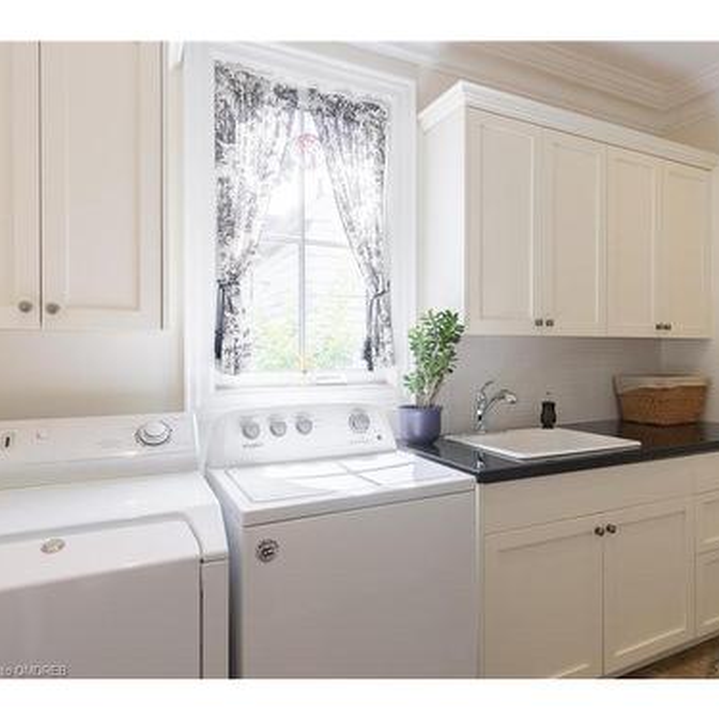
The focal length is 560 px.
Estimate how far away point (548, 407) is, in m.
2.60
